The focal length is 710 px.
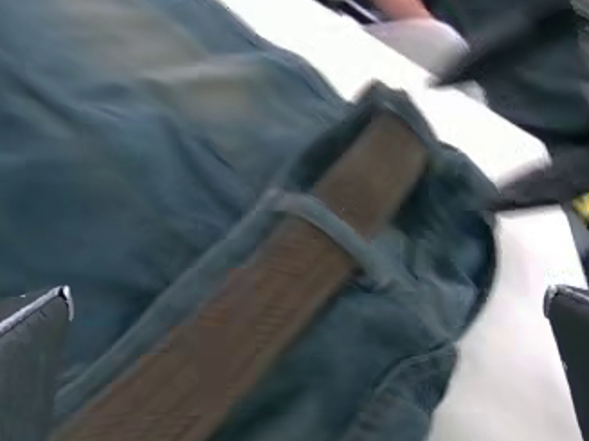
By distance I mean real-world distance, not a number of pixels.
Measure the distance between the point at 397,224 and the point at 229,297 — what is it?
12.9 centimetres

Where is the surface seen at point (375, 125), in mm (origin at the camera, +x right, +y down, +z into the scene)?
(39, -46, 352)

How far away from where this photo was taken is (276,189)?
32.8 cm

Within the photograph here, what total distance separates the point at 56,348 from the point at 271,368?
6.24 inches

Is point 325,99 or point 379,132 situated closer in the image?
point 379,132

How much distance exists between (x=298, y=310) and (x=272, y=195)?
7.0 cm

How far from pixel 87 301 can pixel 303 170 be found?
13.3 cm

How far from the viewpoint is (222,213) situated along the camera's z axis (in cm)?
31.3

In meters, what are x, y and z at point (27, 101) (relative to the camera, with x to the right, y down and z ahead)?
(-0.114, -0.051, 0.300)

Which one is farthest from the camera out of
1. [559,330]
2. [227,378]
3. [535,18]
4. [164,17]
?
[164,17]

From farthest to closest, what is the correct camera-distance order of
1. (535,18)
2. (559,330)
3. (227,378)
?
(535,18), (227,378), (559,330)

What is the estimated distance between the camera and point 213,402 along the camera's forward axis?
22.4 cm

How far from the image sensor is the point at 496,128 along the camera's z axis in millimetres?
674

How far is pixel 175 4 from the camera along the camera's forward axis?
0.482m

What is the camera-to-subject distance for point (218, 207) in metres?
0.315

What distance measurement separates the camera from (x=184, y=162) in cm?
32.8

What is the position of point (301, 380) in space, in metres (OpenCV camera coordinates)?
(0.002, 0.057, 0.252)

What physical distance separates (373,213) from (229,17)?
0.831 ft

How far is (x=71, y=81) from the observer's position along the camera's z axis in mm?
341

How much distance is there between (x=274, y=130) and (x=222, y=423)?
213 mm

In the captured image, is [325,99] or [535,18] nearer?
[535,18]

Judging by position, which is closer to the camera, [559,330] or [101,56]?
[559,330]

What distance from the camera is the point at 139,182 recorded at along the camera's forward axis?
29.9 cm
